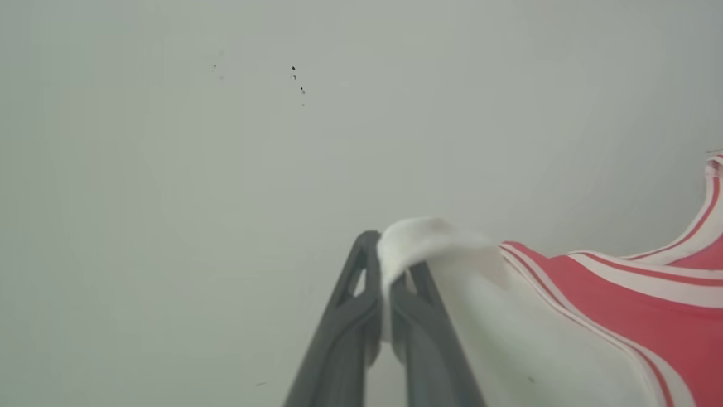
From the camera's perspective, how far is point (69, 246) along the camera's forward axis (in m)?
0.505

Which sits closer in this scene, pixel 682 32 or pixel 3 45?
pixel 3 45

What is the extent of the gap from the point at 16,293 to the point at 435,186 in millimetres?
532

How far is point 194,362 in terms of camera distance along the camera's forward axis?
54.7 centimetres

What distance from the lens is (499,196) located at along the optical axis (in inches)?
22.35

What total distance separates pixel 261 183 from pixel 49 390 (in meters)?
0.377

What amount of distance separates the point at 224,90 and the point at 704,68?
697 mm

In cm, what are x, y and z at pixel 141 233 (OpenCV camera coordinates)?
(-26.8, 3.7, 51.4)

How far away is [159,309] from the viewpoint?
0.530 meters

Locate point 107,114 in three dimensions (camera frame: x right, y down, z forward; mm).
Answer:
(-293, -102, 490)

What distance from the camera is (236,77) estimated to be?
0.503m

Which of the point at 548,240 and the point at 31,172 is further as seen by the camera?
the point at 548,240

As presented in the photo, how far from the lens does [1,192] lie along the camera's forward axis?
48.6 cm

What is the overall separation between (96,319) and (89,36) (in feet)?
1.101

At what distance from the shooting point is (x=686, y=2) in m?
0.547

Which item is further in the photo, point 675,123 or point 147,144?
point 675,123

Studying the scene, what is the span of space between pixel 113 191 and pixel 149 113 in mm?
103

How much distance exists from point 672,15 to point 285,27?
55.1 centimetres

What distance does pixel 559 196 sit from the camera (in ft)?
1.888

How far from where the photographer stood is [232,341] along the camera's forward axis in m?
0.550

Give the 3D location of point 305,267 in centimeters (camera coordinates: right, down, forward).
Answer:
(-7.6, 8.6, 54.7)
